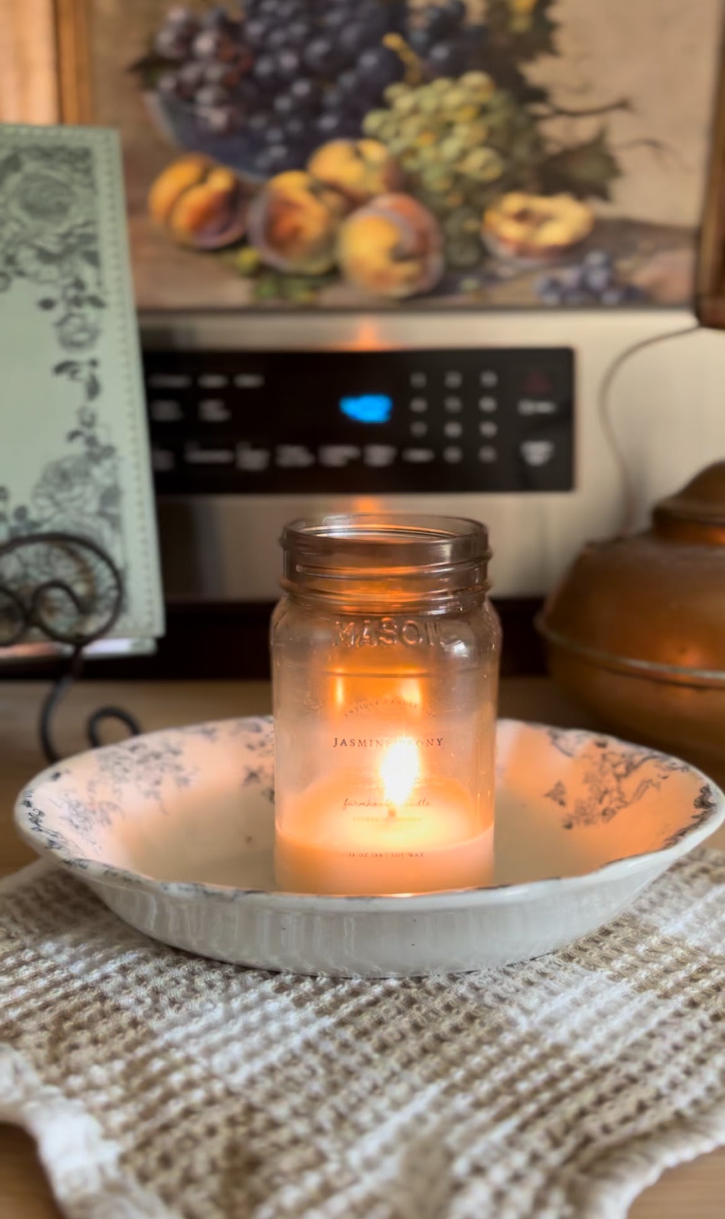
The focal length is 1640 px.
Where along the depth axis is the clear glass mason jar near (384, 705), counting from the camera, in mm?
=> 605
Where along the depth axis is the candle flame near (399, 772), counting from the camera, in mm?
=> 600
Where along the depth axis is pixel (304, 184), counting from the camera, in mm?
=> 833
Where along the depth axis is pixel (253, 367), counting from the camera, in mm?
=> 843
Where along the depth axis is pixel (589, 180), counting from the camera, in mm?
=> 830
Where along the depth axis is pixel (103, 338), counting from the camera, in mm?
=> 756
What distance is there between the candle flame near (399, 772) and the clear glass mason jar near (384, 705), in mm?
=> 25
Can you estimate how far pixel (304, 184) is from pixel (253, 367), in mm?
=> 95
